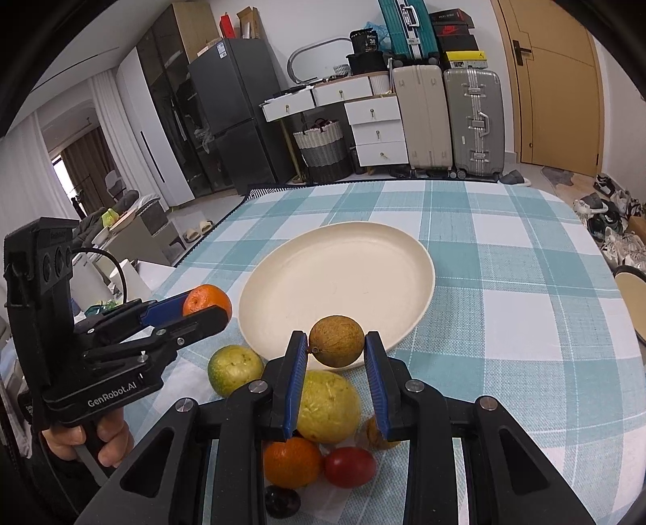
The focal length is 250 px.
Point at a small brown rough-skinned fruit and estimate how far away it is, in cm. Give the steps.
Pixel: (336, 341)
Edges: (335, 368), (337, 315)
Apparent size = sqrt((337 - 335)^2 + (368 - 315)^2) = 53 px
Actual size ≈ 2.6 cm
Depth = focal length * actual size / apparent size = 250 * 2.6 / 53 = 12.3 cm
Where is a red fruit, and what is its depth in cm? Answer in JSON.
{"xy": [350, 467], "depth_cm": 11.6}
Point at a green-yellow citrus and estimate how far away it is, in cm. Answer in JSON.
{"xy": [235, 370], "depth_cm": 16.9}
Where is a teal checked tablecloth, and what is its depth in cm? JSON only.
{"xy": [504, 323], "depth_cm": 18.2}
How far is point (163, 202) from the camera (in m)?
2.866
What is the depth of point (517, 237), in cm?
25.3
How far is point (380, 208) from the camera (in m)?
0.381
